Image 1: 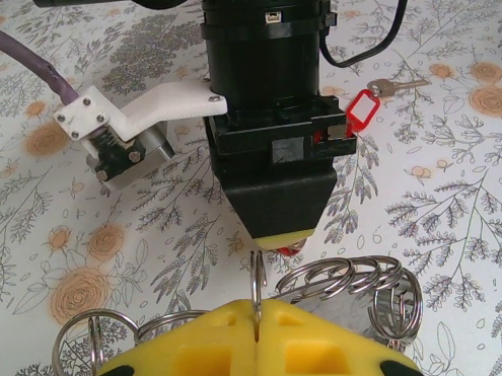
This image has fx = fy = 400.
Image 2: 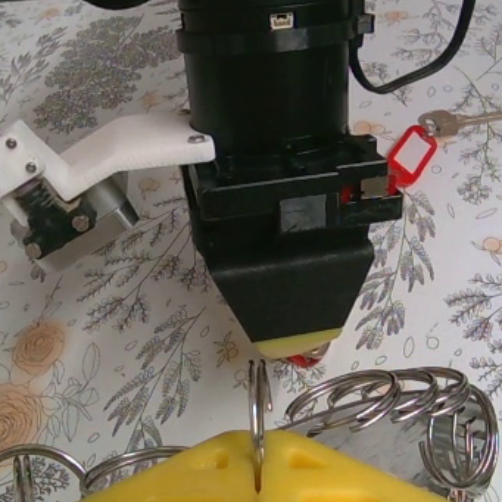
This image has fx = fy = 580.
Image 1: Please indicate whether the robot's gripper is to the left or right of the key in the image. left
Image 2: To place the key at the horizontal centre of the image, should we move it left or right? left
